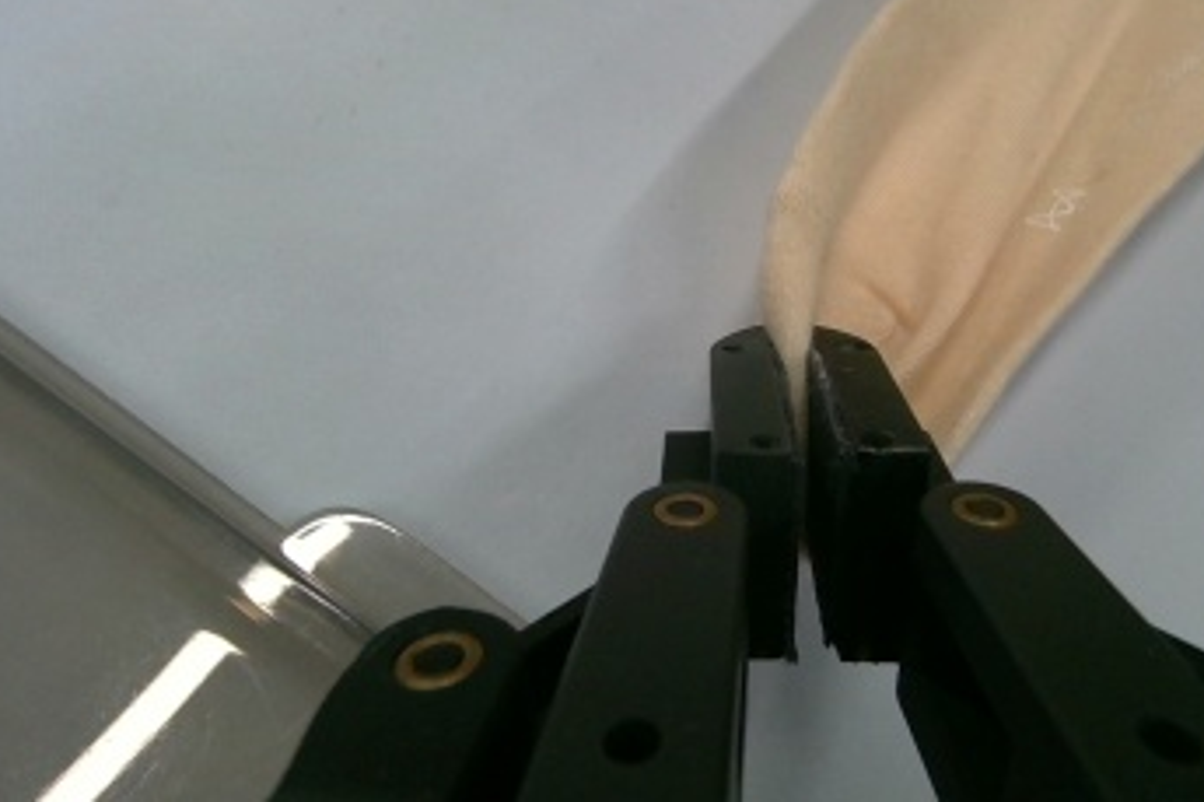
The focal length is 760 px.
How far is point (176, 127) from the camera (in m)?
0.108
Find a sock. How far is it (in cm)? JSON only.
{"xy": [1048, 78], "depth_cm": 14.2}
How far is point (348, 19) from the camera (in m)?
0.121
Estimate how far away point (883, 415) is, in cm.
7.9
